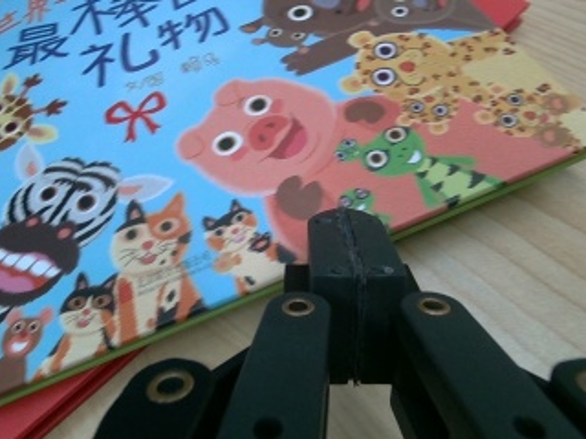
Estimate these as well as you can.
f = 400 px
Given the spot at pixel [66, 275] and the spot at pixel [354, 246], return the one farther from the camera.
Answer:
The spot at pixel [66, 275].
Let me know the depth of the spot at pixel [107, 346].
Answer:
10.7 cm.
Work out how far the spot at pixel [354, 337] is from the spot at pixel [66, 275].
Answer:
9.0 cm.
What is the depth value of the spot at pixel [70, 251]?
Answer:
12.2 cm.
